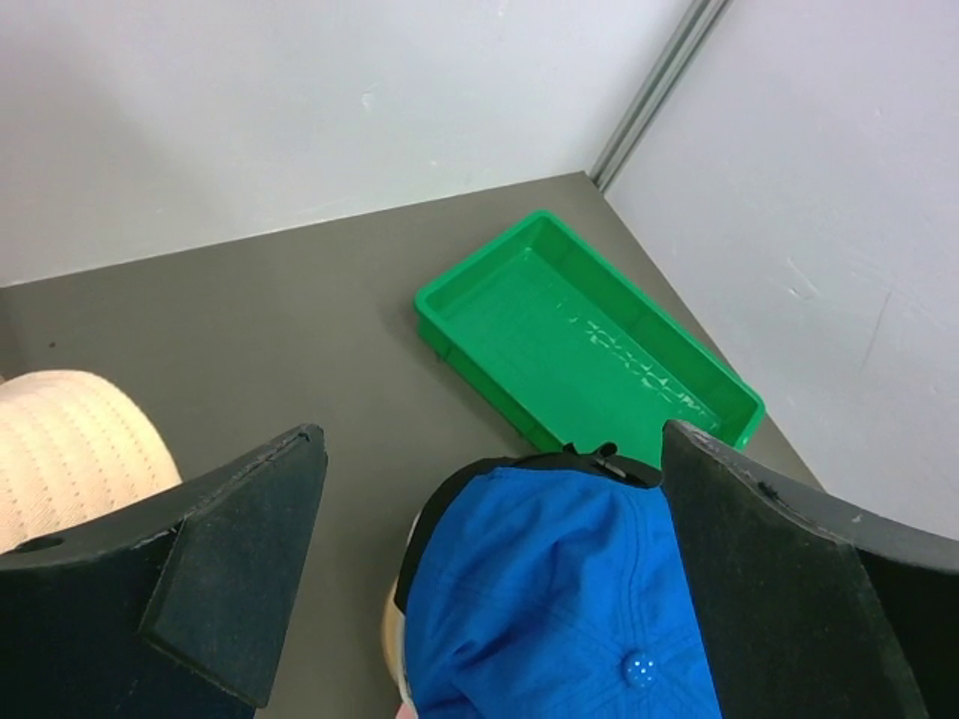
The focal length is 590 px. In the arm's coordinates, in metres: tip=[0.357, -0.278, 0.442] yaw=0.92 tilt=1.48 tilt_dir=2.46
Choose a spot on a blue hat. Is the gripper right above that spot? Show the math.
Blue hat: at (544, 599)
Spot straight below the gripper: (335, 656)
Gap right in the image ~ 0.075 m
Gap up in the image ~ -0.004 m
Image right, in the arm's axes = (cos(yaw), sin(yaw)) = (cos(0.92), sin(0.92)) = (0.606, 0.796)
Image up, in the arm's axes = (-sin(yaw), cos(yaw)) = (-0.796, 0.606)
Move = gap right * image right + gap up * image up = 0.075 * (0.606, 0.796) + (-0.004) * (-0.796, 0.606) = (0.049, 0.057) m
Target = tip + move = (0.357, -0.278) + (0.049, 0.057) = (0.406, -0.221) m
Distance to move = sqrt(0.049**2 + 0.057**2) = 0.075 m
Lined up (within 0.02 m)? 0.075 >= 0.02, so no
